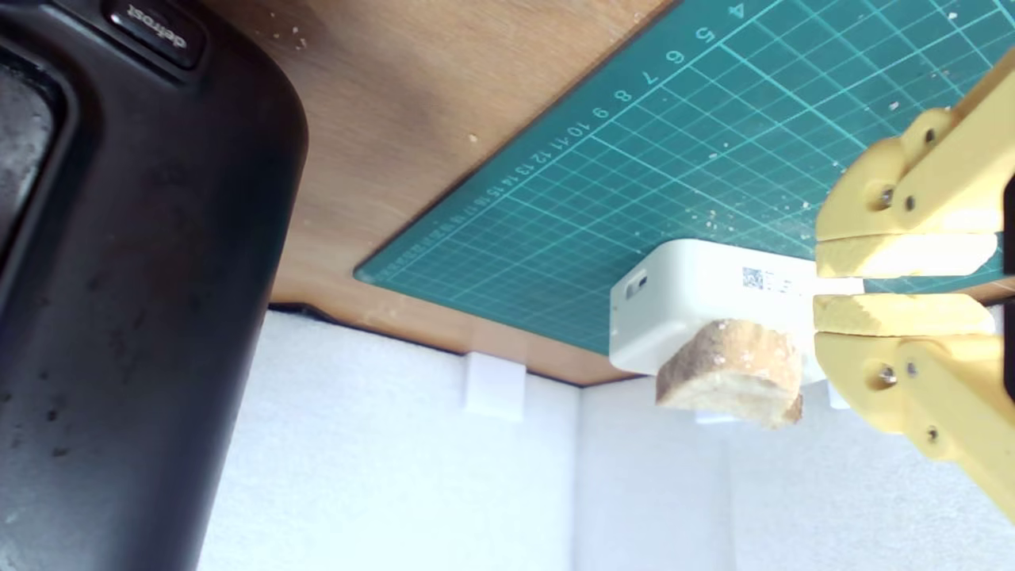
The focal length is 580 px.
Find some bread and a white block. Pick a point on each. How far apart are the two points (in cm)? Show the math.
Bread: at (731, 373), depth ≈ 32.4 cm
White block: at (495, 375), depth ≈ 64.5 cm
Gap across the image ≈ 13.5 cm
Depth gap = 64.5 - 32.4 = 32.1 cm
Straight-line distance = √(gap across the image² + depth gap²) = √(13.5² + 32.1²) = 34.8 cm
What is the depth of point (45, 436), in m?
0.14
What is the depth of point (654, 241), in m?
0.37
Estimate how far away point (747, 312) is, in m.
0.34
